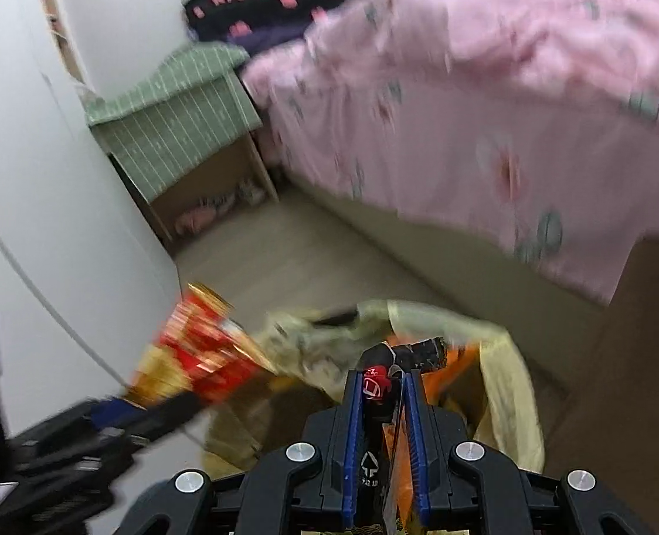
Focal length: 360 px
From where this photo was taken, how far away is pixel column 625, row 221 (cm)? 29.9
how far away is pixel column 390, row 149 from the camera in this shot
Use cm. 71.6
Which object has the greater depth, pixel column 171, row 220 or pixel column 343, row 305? pixel column 171, row 220
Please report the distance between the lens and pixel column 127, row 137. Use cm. 123.1
